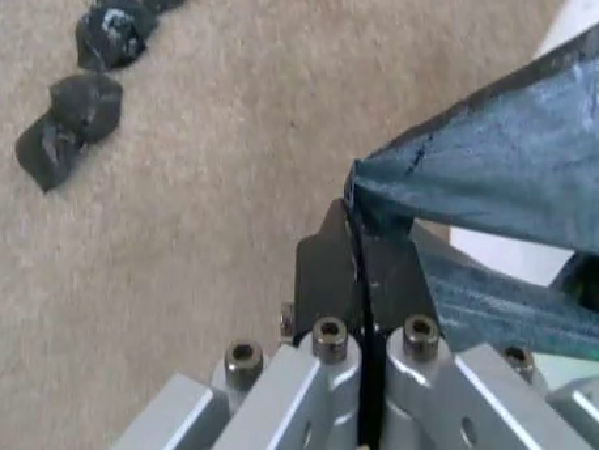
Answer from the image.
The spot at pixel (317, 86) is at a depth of 429 millimetres.
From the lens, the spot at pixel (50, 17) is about 430 millimetres away.
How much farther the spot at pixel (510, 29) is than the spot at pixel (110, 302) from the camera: 130 millimetres.
